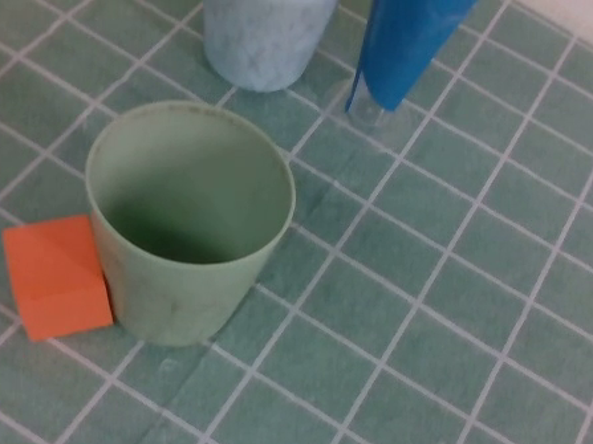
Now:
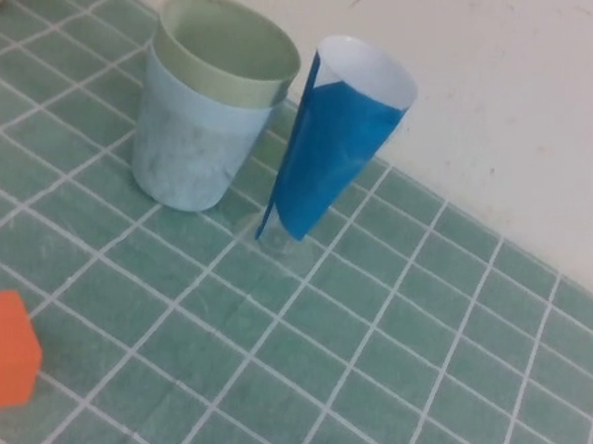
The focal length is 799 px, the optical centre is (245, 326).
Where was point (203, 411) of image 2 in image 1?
[284, 315]
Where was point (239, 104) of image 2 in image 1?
out of view
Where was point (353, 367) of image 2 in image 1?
[450, 253]
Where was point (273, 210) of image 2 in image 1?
[361, 79]
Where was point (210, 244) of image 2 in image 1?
[294, 124]
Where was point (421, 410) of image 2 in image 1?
[527, 296]
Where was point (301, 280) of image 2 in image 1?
[396, 156]
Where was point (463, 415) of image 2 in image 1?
[576, 297]
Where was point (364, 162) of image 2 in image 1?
[461, 16]
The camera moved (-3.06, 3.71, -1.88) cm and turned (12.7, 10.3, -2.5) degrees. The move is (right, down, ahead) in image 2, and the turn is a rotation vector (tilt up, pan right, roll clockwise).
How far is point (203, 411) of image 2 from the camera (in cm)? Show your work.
Same point in image 1: (284, 315)
Lens distortion: small
Corrected for the turn = (284, 315) rotated by (-12.7, -10.3, 2.5) degrees = (135, 494)
Disparity in y = 494 - 411 = 83 px
Pixels from centre = 494 - 326 = 168 px
Depth = (focal length × move down - pixels from centre × move ahead) / disparity = (799 × 3.71 - 168 × (-1.88)) / 83 = (2964.29 - (-315.84)) / 83 = 3280.13 / 83 = 39.5 cm
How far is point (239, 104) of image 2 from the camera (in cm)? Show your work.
Same point in image 1: out of view, so can't triangulate
Depth ≈ 41.3 cm
